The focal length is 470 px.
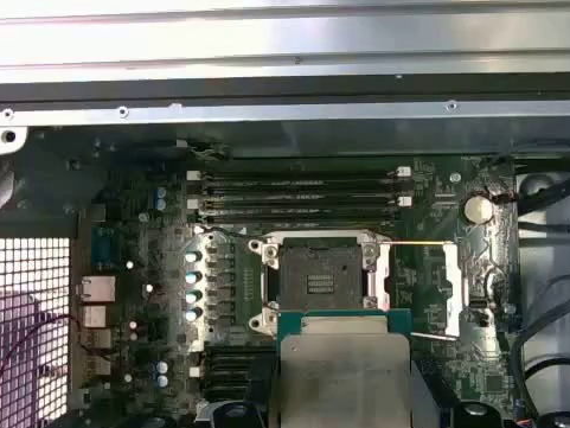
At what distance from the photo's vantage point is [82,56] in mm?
384

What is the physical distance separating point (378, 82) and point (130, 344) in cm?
26.0

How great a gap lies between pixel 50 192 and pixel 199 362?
0.147 m

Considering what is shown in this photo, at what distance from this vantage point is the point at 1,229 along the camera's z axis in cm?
25.0

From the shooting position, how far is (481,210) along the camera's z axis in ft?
1.066

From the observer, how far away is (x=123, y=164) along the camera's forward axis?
1.138 ft

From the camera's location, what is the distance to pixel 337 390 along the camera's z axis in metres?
0.154

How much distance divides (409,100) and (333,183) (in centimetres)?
15.1

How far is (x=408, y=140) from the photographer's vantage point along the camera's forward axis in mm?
286

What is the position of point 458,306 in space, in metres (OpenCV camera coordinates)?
(0.122, 0.065, 0.327)

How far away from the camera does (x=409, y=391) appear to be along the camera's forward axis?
0.499 feet

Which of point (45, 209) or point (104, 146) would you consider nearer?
point (45, 209)

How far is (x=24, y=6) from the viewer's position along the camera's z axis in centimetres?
38.9

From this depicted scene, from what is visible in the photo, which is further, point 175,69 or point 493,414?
point 175,69

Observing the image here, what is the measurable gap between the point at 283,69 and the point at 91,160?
0.548ft

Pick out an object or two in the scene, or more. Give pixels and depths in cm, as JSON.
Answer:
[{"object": "cpu cover", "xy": [380, 282], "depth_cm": 32.8}]

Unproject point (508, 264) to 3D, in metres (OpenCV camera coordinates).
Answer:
(0.160, 0.036, 0.327)

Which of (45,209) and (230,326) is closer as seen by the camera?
(45,209)
